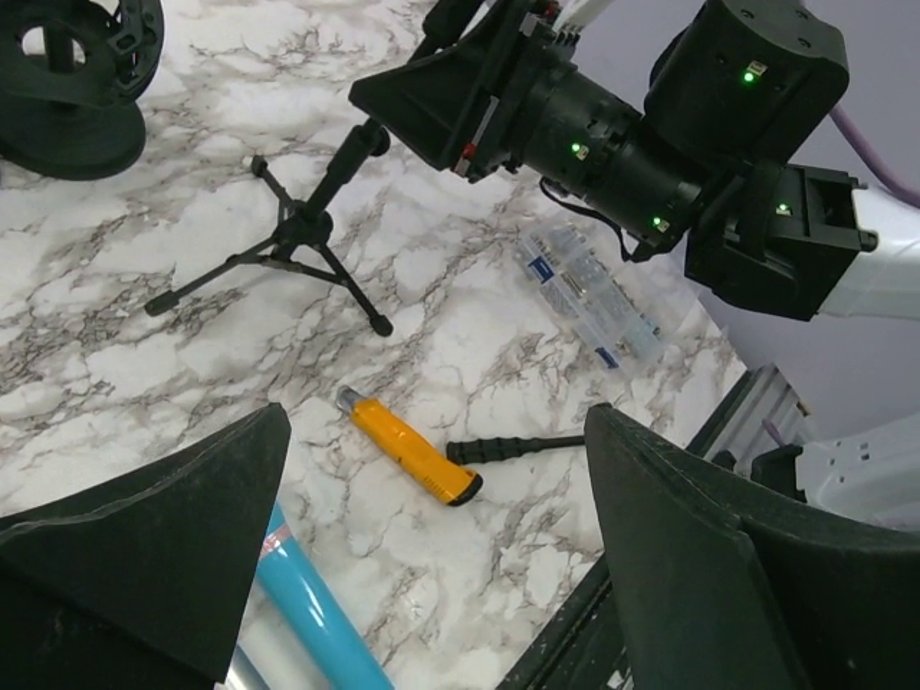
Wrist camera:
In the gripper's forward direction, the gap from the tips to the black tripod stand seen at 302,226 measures 10.0 inches.
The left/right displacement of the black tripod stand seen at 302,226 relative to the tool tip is 4.4 inches left.
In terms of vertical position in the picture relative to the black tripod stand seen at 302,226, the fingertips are further down.
